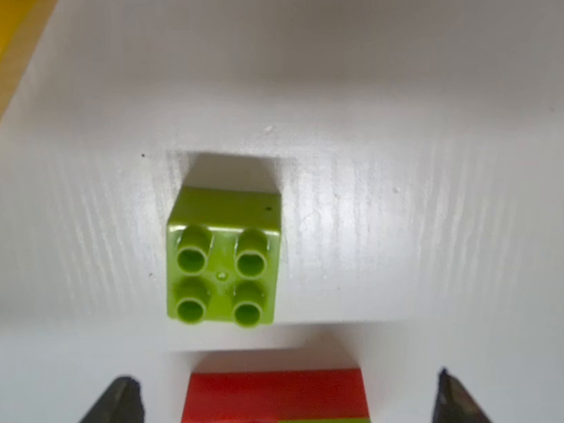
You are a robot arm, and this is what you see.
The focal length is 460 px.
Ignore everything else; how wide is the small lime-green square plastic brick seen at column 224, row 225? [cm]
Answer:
3.1 centimeters.
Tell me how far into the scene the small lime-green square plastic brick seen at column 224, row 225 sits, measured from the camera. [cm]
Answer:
12.8 centimeters.
